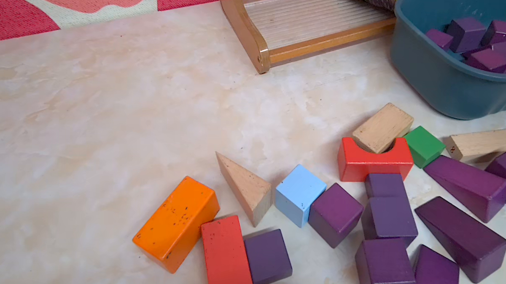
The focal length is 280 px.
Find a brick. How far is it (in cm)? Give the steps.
Position in the image: (337, 211)
Edge pixels: (317, 232), (352, 197)
Size in pixels = sqrt((352 - 317)^2 + (232 - 197)^2) = 49 px
Physical size ≈ 3.8 cm
Depth = focal length * physical size / size in pixels = 280 * 3.8 / 49 = 21.7 cm
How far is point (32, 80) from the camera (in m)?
0.346
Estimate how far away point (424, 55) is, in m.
0.293
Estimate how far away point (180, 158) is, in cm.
27.6
